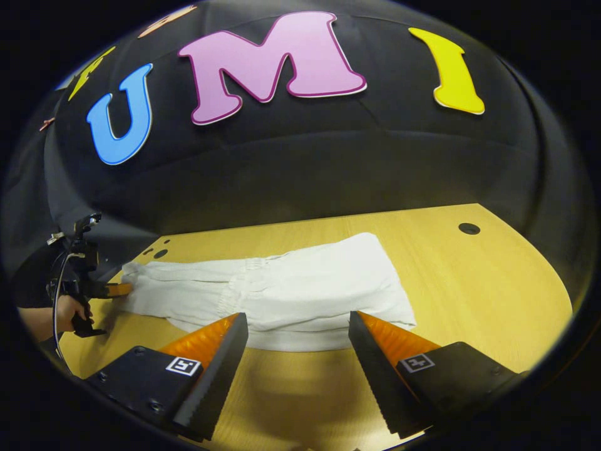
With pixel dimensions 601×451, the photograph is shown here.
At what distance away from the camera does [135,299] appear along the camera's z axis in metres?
0.34

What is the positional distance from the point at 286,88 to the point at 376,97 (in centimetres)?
18.1

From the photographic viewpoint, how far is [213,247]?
20.13 inches

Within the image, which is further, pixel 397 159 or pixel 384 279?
pixel 397 159

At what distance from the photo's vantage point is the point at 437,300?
22.0cm

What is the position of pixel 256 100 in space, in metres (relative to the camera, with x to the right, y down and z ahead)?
(-0.086, -0.293, 0.331)

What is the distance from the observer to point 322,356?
0.20 metres

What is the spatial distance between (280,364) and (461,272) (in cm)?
32.0

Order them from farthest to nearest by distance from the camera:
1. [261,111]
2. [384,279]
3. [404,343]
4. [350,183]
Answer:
[350,183] > [261,111] > [384,279] > [404,343]

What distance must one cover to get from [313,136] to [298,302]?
1.167 feet

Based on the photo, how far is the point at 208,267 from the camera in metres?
0.43

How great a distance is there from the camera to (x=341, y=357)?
19.1cm

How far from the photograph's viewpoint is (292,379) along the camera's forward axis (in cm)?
17.2

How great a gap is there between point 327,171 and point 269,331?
37.6 centimetres

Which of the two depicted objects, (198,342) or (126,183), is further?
(126,183)

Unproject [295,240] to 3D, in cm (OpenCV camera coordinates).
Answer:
(-1.1, 4.1, 46.7)

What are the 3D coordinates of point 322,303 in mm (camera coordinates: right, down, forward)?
(33, 126, 266)

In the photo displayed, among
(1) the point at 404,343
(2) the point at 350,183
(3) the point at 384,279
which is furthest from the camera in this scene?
(2) the point at 350,183

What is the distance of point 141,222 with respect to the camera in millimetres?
584

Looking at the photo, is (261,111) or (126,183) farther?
(126,183)

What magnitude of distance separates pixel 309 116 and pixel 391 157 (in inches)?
7.94

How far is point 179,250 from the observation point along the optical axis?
534mm

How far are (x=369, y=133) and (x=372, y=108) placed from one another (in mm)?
64
